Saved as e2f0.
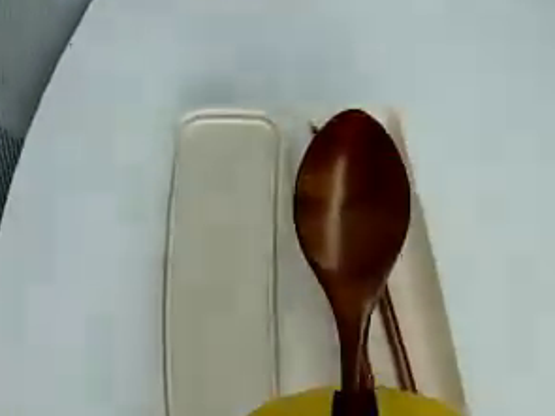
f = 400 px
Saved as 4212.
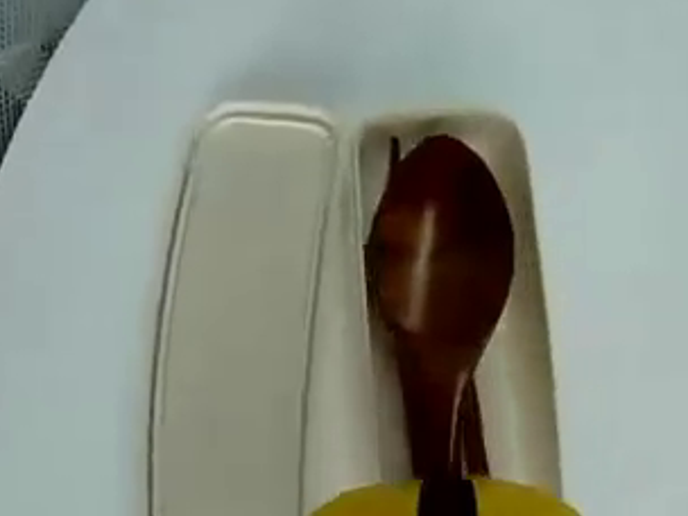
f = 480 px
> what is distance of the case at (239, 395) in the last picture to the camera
Approx. 0.141 meters
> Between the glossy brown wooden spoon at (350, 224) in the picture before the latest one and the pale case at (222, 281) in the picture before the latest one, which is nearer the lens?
The glossy brown wooden spoon
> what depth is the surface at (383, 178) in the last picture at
Approx. 0.154 meters
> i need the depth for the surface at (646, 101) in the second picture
Approx. 0.160 meters
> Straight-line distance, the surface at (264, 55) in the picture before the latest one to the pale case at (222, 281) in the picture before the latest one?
Approx. 0.127 meters
